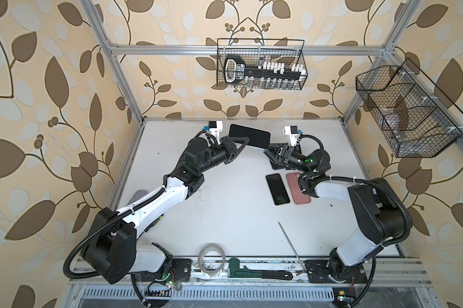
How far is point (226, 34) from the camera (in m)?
0.902
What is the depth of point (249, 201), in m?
0.923
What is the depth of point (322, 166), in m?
0.664
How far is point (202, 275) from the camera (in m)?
0.744
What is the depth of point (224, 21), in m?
0.861
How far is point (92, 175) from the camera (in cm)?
86.4
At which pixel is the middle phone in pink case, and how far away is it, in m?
(279, 195), 0.933 m
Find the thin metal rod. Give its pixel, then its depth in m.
(303, 268), 0.754 m
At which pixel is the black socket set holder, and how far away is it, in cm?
(235, 71), 85.2 cm
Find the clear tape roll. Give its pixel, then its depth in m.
(212, 273), 0.727 m
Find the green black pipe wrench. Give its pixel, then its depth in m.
(234, 271), 0.739 m
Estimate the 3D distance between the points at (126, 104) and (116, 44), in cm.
31.3
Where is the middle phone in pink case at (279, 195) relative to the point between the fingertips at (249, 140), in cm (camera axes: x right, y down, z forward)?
14.9, 23.7, 20.3
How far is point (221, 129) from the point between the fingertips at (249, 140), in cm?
10.2
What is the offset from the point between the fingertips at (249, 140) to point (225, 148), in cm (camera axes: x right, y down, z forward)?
-8.0, 2.3, -6.7
